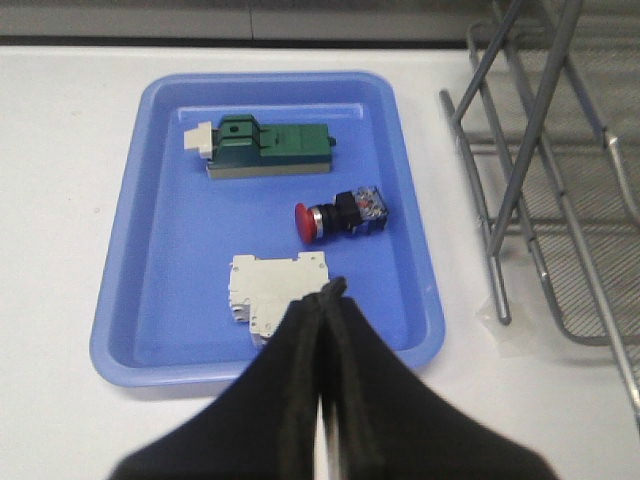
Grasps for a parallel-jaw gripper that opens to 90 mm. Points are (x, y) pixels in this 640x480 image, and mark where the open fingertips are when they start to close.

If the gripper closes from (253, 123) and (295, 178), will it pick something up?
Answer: Yes

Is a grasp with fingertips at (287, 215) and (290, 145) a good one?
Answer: No

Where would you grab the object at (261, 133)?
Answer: [[274, 119], [275, 183]]

